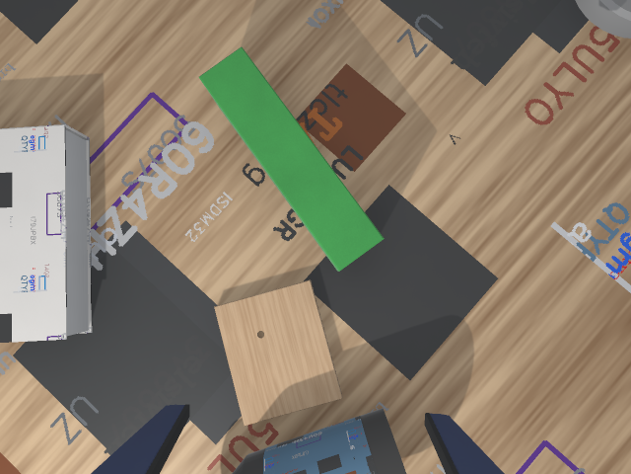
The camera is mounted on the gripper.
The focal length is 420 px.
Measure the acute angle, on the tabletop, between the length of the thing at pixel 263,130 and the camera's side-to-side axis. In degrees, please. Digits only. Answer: 54
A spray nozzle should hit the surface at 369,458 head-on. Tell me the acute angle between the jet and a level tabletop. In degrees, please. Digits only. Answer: 58
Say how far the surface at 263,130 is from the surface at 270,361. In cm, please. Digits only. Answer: 15.0
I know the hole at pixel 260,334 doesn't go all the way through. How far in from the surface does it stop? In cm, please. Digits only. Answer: 0.4
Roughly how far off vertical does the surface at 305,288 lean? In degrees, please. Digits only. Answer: 89
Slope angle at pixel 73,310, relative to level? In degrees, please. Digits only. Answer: 90
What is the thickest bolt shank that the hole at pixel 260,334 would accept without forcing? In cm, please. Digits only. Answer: 0.5
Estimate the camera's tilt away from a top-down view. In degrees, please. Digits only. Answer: 5
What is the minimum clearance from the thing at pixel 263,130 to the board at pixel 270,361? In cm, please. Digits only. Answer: 1.9
